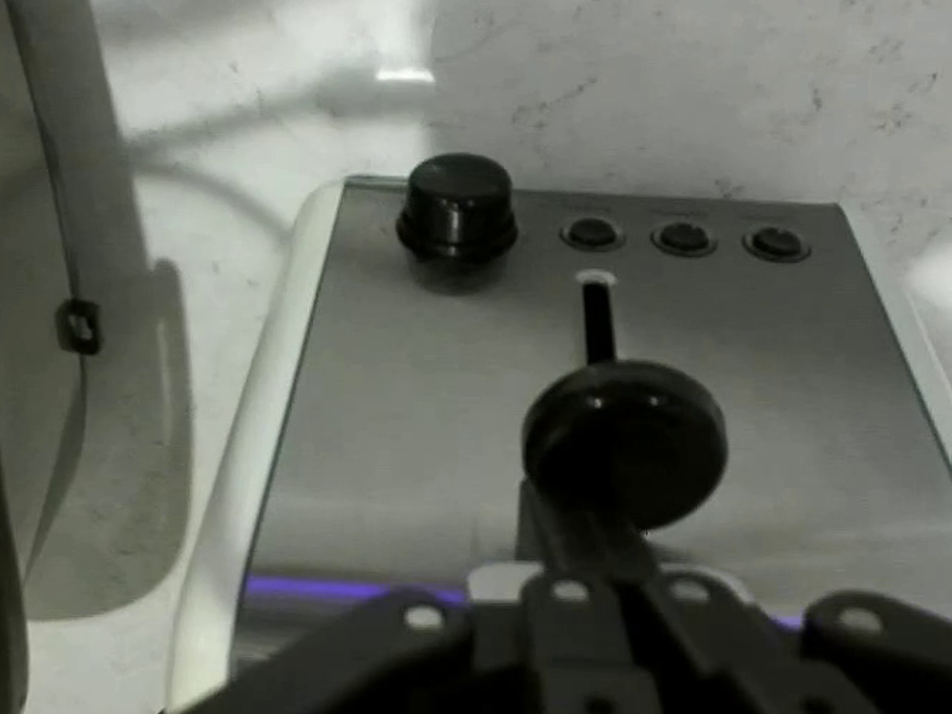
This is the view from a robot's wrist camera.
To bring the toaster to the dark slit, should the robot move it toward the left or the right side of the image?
Right.
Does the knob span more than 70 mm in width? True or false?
False.
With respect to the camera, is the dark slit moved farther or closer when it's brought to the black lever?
Closer.
